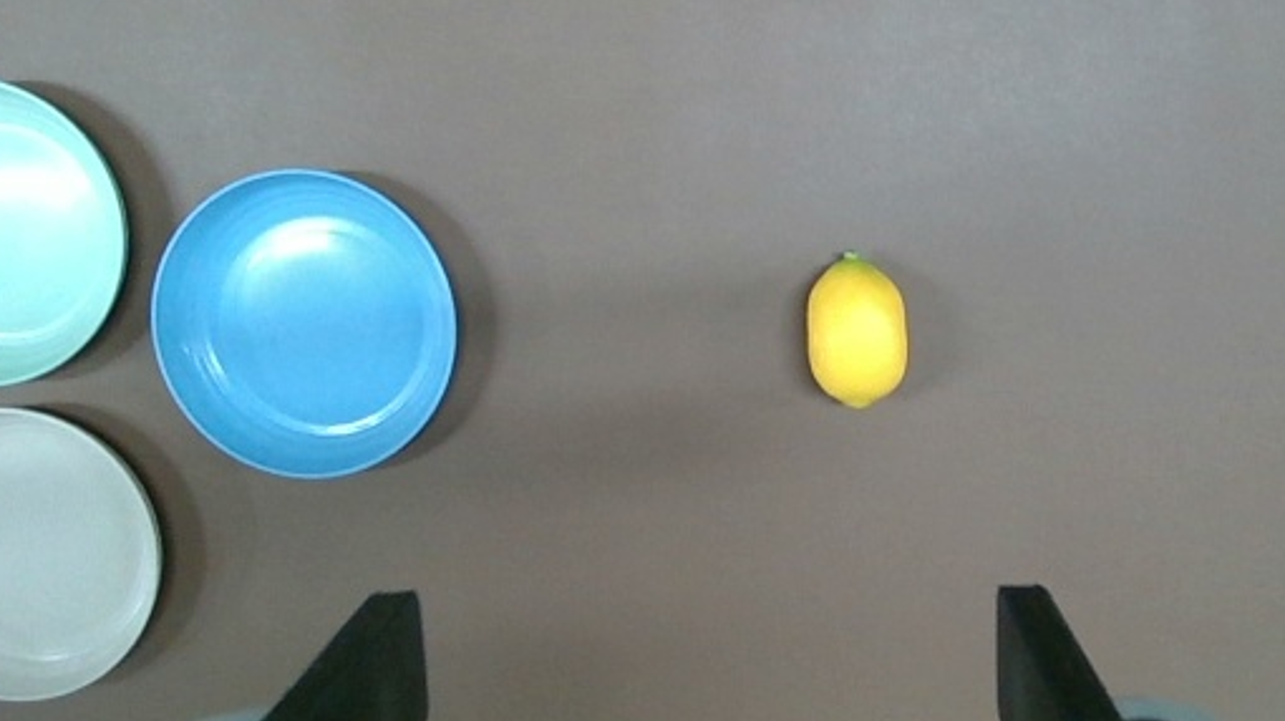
Which item is narrower across in real life, the lemon or the blue plate @ column 303, row 316?
A. the blue plate B. the lemon
B
Horizontal direction for moving the blue plate @ column 303, row 316 to the mint-green plate @ column 46, row 218? (left/right)
A. right B. left
B
The blue plate @ column 303, row 316: which way does the lemon have to move to get there, right or left?
A. left B. right
A
